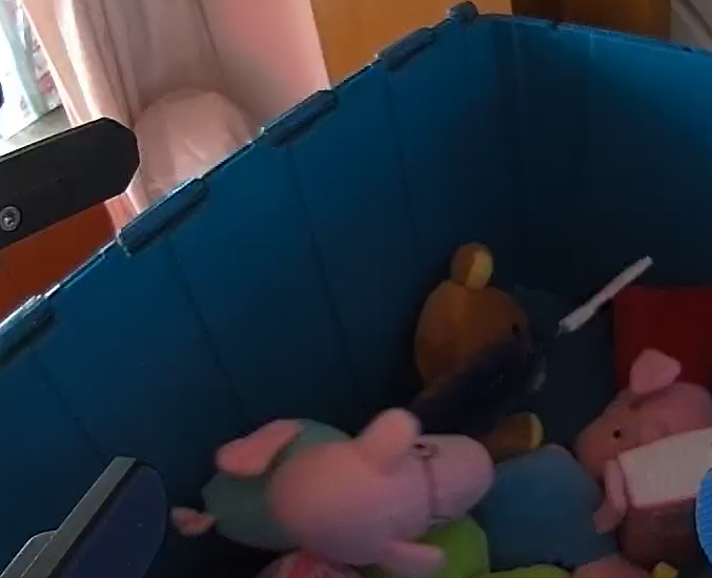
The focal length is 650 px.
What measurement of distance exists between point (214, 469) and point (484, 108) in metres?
0.369

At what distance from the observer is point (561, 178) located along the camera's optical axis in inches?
21.87

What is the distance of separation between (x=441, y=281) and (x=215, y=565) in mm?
304

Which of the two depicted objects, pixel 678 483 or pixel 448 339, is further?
pixel 448 339

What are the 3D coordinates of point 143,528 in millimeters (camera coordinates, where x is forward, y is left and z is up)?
(104, 38, -42)

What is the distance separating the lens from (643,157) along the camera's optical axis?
487 mm

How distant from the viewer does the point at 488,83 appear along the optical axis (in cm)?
53.8

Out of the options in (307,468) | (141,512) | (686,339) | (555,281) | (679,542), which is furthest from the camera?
(555,281)

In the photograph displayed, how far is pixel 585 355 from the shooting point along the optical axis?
22.20 inches

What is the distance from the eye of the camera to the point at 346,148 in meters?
0.447

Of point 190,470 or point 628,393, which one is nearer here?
point 190,470

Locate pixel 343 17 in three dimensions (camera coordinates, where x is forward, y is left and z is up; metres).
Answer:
(0.719, 0.021, 0.320)

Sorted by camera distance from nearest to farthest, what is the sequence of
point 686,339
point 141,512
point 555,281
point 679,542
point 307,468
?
point 141,512
point 307,468
point 679,542
point 686,339
point 555,281

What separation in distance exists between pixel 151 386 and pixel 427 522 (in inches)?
7.17

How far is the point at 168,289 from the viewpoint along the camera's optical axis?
0.375 meters

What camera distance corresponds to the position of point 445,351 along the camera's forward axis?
50.6 cm

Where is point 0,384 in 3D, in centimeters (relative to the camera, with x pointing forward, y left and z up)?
(30.8, 19.2, -5.1)

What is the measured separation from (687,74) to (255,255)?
0.342 meters

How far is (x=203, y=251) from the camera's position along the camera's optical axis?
0.386m

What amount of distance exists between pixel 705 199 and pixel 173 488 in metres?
0.459

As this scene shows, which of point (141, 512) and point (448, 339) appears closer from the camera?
point (141, 512)

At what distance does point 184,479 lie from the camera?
41.5cm

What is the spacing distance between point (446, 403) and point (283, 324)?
12.6cm
